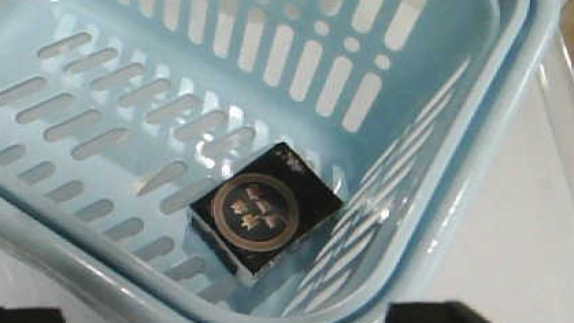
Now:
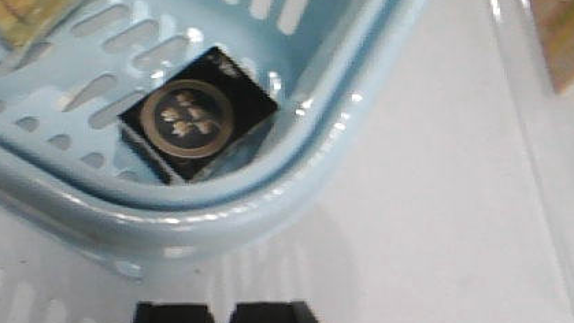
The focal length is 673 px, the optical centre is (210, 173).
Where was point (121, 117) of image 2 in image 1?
[192, 206]
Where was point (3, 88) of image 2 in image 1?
[82, 170]
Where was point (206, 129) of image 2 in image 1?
[273, 223]
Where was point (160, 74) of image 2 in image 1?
[228, 163]
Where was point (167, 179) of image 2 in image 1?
[234, 270]
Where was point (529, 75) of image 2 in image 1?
out of view
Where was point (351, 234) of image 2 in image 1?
out of view
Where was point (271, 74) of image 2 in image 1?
[335, 168]
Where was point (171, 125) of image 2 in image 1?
[240, 217]
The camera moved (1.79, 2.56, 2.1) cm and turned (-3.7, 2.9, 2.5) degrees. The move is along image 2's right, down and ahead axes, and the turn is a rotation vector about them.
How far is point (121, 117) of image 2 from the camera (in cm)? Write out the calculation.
Match in image 1: (192, 206)
Lens distortion: small
Without the rotation = (192, 206) rotated by (3.7, -2.9, -2.5) degrees = (158, 164)
Disparity in y = 164 - 117 = 47 px
Pixels from centre = 164 - 173 = -9 px
Depth = (focal length * move down - pixels from centre * move ahead) / disparity = (673 * 2.56 - (-9) * 2.1) / 47 = (1722.88 - (-18.9)) / 47 = 1741.78 / 47 = 37.1 cm
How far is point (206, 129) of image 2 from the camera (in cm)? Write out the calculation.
Match in image 1: (273, 223)
Lens distortion: small
Without the rotation = (273, 223) rotated by (3.7, -2.9, -2.5) degrees = (240, 177)
Disparity in y = 177 - 129 = 48 px
Pixels from centre = 177 - 173 = 4 px
Depth = (focal length * move down - pixels from centre * move ahead) / disparity = (673 * 2.56 - 4 * 2.1) / 48 = (1722.88 - 8.4) / 48 = 1714.48 / 48 = 35.7 cm
